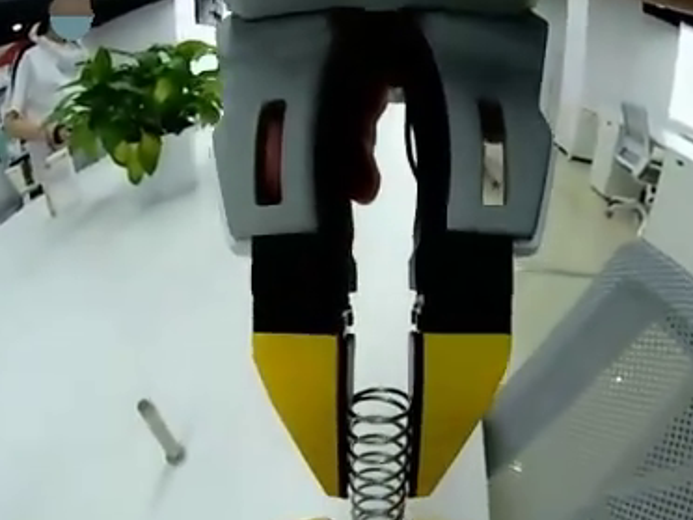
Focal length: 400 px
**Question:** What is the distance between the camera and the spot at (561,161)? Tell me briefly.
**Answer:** It's about 386.6 centimetres away.

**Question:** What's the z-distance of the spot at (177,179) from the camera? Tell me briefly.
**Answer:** That's 71.2 centimetres.

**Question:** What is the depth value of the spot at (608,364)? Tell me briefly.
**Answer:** It's roughly 19.1 centimetres from the lens.

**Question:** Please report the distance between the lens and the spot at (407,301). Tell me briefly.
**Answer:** The spot at (407,301) sits about 38.4 centimetres away.

